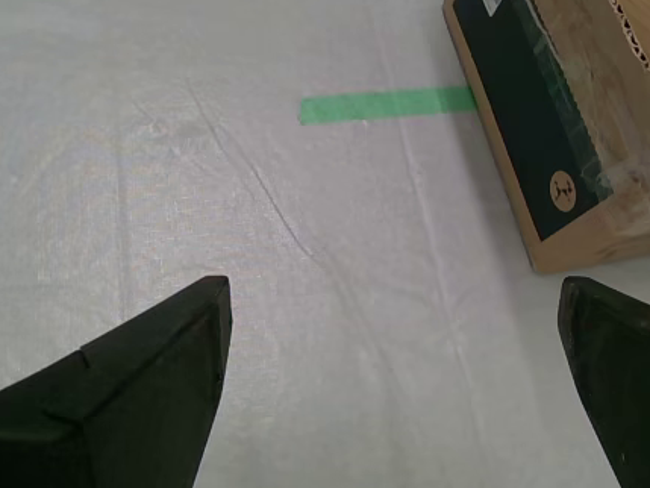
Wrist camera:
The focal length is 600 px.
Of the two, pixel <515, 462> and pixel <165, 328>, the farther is pixel <515, 462>.
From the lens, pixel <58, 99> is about 33.6 centimetres away.
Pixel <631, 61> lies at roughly 19.5 centimetres from the camera.
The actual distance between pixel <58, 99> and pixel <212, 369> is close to 29.4 centimetres.
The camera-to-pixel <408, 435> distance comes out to 30.9 centimetres.
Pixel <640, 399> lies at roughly 8.1 centimetres from the camera.
